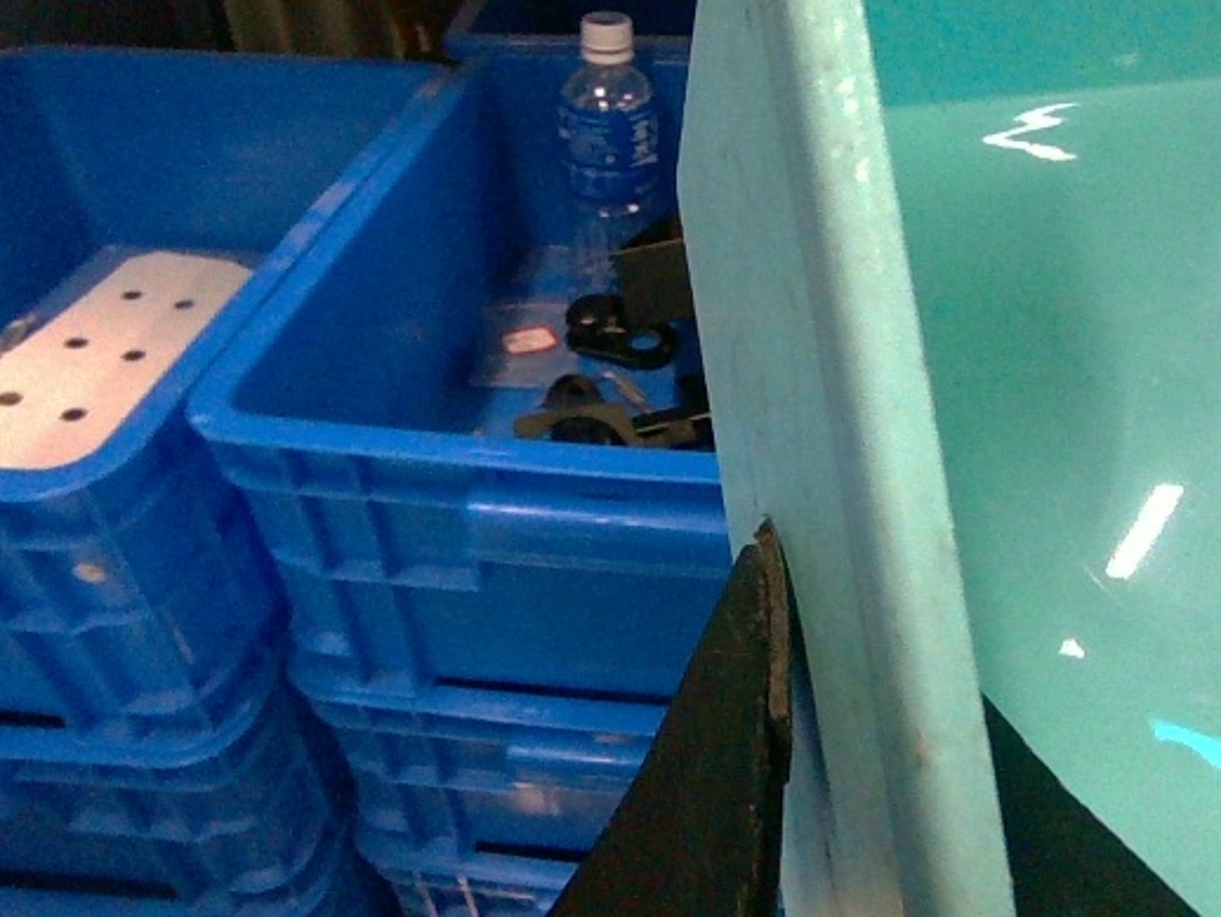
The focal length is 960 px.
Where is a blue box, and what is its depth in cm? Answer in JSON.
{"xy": [451, 552], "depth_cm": 36.9}
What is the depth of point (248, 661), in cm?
41.7
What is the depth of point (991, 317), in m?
0.159
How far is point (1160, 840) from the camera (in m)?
0.146
